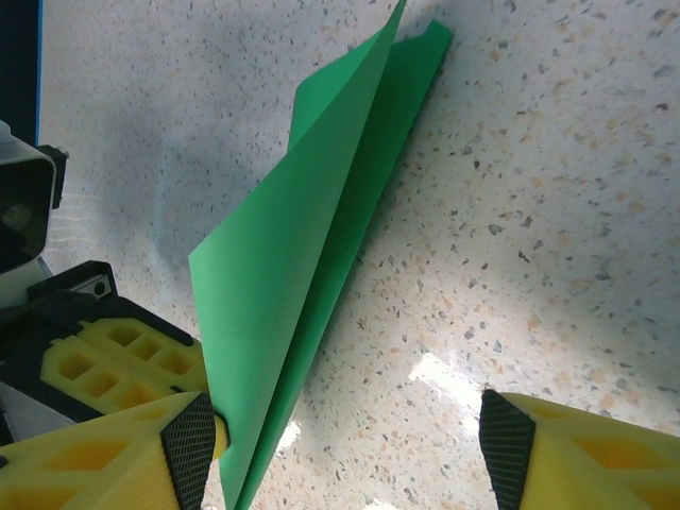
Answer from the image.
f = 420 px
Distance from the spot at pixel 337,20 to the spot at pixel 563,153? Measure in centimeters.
10.8 cm.

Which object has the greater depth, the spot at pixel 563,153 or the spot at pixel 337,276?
The spot at pixel 337,276.

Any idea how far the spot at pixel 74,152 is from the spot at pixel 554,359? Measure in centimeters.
48.1 cm.

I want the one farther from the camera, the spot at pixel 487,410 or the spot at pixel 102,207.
The spot at pixel 102,207.

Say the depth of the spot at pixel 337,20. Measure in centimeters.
16.8 cm.

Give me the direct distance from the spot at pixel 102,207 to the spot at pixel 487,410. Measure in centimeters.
38.7 cm.

